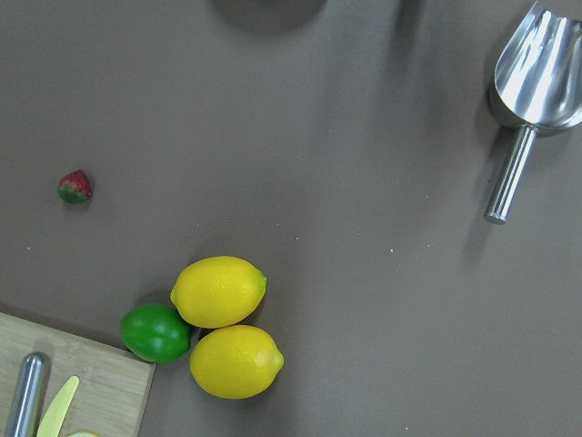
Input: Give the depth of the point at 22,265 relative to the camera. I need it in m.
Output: The camera is separated from the point at 22,265 by 0.459 metres.
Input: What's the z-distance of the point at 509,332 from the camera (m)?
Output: The estimated depth of the point at 509,332 from the camera is 0.414 metres.
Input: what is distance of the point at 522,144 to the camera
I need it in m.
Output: The depth of the point at 522,144 is 0.381 metres.
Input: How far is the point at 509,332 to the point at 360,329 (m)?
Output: The distance of the point at 509,332 from the point at 360,329 is about 0.146 metres.
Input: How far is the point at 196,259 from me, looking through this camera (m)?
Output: The picture puts the point at 196,259 at a depth of 0.444 metres.
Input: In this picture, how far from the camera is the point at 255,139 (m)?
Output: Seen from the camera, the point at 255,139 lies at a depth of 0.449 metres.
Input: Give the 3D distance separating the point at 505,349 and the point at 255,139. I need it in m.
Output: The distance from the point at 505,349 to the point at 255,139 is 0.329 metres.
